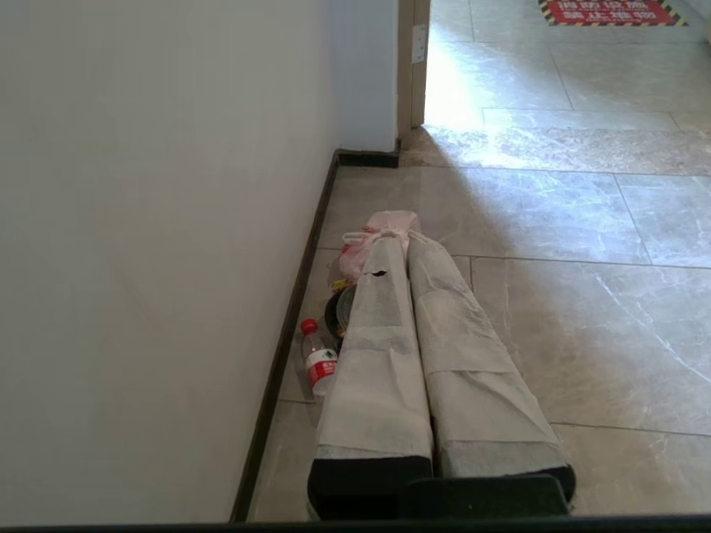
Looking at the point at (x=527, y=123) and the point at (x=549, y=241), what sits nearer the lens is the point at (x=549, y=241).
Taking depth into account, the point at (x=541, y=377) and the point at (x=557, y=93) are 48 inches apart.
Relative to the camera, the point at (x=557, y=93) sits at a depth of 67 inches.
